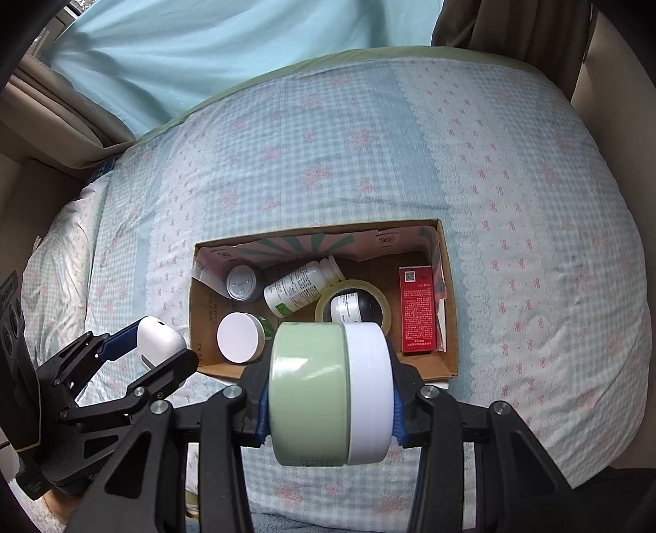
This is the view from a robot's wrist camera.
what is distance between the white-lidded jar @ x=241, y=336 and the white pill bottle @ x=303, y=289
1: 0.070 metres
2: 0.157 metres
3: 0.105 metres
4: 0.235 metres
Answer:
3: 0.105 metres
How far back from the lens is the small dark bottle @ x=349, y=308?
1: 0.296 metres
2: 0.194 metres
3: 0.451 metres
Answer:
1: 0.296 metres
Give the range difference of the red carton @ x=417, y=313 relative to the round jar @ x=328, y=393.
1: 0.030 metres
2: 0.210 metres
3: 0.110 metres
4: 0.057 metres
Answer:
2: 0.210 metres
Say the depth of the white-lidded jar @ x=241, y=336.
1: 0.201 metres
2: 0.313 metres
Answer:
2: 0.313 metres
